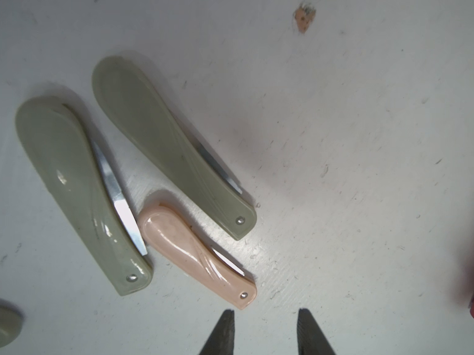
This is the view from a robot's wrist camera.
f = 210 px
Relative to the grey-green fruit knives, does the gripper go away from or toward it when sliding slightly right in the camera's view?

away from

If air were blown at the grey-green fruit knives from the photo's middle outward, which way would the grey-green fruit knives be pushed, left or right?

left

